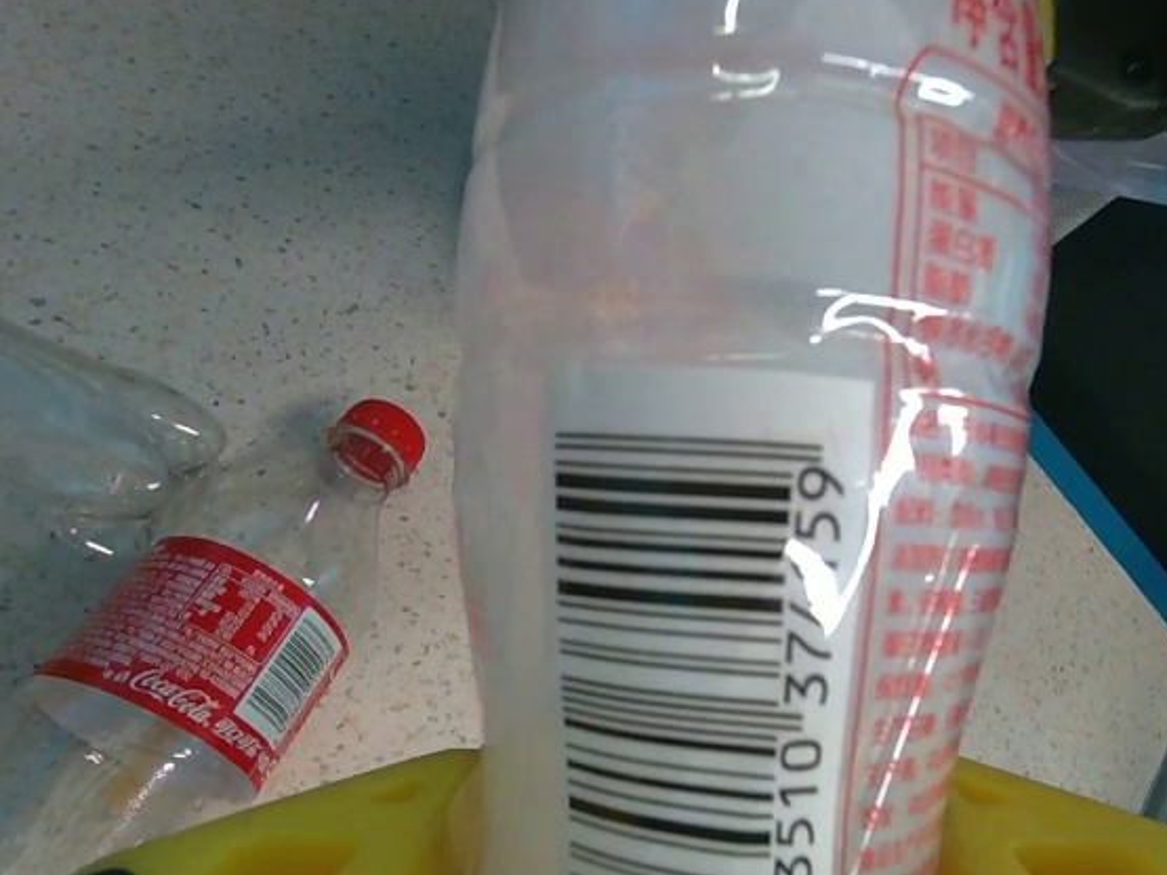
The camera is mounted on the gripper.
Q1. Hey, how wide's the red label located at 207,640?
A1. 5.7 cm.

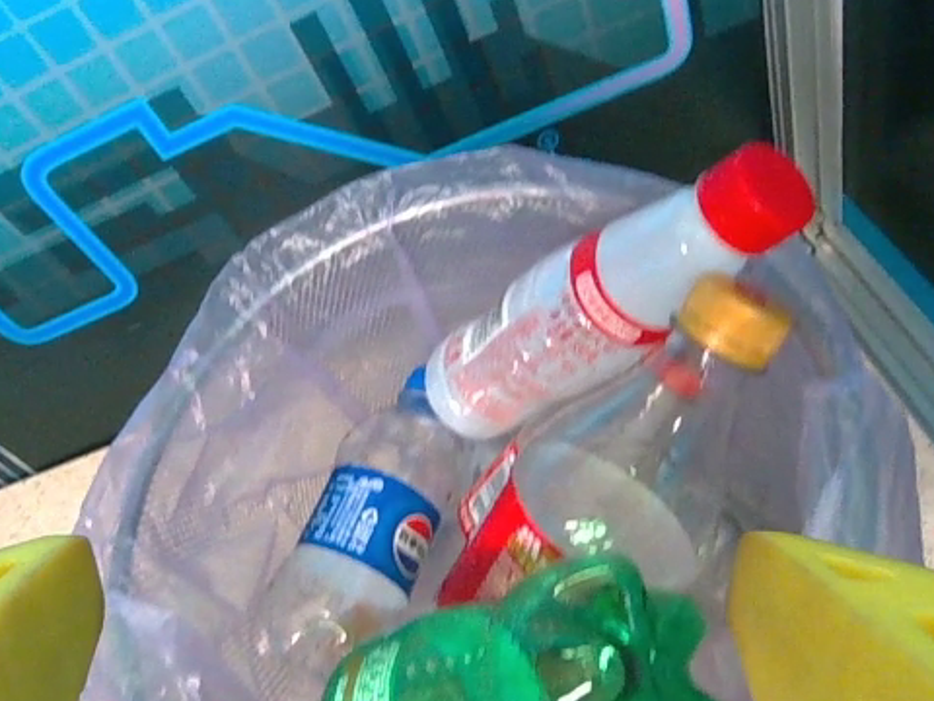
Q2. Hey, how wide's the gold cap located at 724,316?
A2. 2.9 cm.

